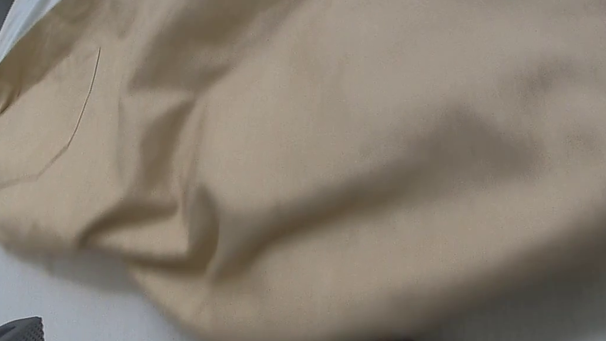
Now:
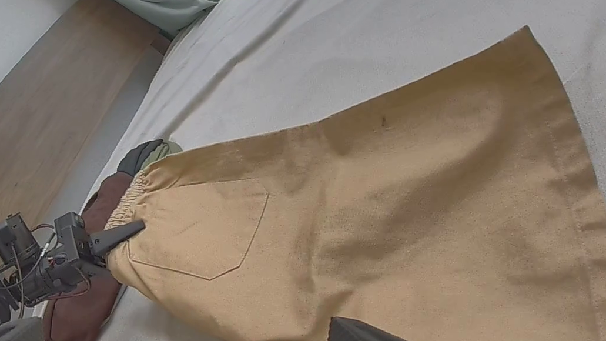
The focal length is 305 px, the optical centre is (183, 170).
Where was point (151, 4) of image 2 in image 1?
out of view
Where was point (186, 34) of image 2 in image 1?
out of view
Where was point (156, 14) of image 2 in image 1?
out of view
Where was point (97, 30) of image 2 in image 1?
out of view
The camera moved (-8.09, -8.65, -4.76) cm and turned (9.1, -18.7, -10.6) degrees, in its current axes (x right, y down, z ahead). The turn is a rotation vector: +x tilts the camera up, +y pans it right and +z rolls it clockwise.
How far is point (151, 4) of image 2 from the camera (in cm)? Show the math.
Match in image 1: out of view, so can't triangulate
Depth by eye ≈ 121.1 cm
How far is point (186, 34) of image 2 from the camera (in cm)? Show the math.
Match in image 1: out of view, so can't triangulate
Depth by eye ≈ 126.0 cm
